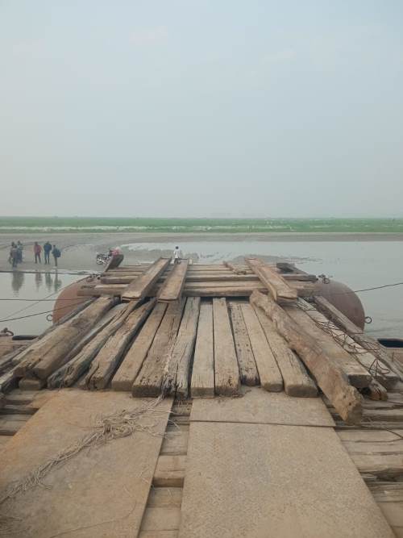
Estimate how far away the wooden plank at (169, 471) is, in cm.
188.4
